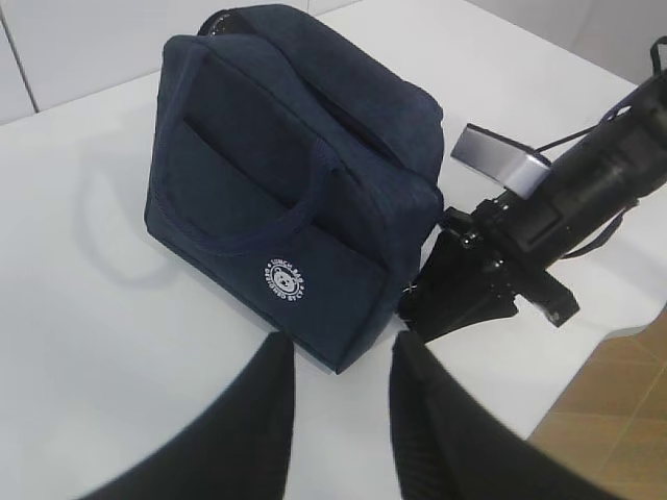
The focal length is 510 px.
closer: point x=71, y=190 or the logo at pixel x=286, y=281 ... logo at pixel x=286, y=281
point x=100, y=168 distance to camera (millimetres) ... 532
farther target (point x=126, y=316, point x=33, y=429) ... point x=126, y=316
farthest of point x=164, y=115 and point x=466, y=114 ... point x=466, y=114
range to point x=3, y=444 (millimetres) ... 342
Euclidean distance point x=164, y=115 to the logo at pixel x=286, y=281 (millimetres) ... 146
